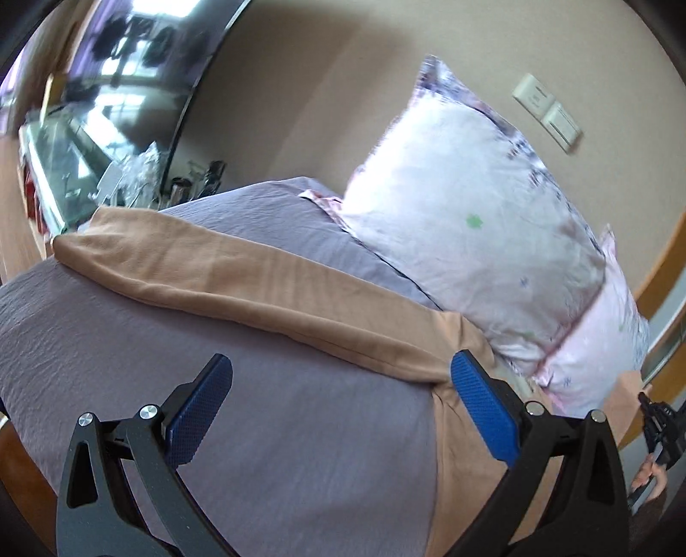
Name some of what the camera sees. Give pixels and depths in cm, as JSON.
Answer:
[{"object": "lilac sheet", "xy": [275, 441], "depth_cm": 13.3}, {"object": "tan long-sleeved shirt", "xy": [240, 283], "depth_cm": 20.6}]

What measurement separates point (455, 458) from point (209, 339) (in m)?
0.23

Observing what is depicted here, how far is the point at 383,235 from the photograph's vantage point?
1.341 feet

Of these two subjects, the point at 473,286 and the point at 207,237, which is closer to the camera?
the point at 207,237

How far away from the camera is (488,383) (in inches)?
3.17

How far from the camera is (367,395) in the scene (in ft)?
0.64

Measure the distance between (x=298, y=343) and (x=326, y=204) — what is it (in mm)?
281

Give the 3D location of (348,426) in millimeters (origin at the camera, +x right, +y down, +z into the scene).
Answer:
(4, 98, 166)

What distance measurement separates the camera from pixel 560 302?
34.9 centimetres

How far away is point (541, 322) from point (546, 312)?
0.02m

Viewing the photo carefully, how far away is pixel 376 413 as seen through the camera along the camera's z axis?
0.608ft

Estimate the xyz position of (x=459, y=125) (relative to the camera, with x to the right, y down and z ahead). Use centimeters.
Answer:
(19.0, -25.9, 34.3)

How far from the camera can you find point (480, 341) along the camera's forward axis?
359mm

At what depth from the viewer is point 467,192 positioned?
346mm

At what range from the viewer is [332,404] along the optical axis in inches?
6.85

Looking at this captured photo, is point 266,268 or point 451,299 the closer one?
point 266,268

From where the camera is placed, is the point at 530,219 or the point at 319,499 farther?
the point at 530,219

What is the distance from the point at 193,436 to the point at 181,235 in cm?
19.1
